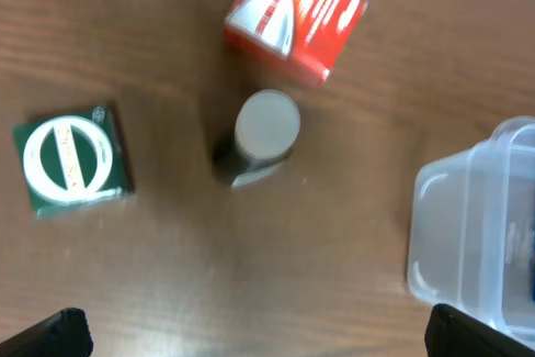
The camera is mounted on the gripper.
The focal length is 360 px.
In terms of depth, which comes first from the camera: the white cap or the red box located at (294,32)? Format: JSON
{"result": "white cap"}
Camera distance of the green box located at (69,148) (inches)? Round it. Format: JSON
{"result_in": 9}
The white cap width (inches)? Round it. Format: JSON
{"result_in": 1}
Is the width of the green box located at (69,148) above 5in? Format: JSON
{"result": false}
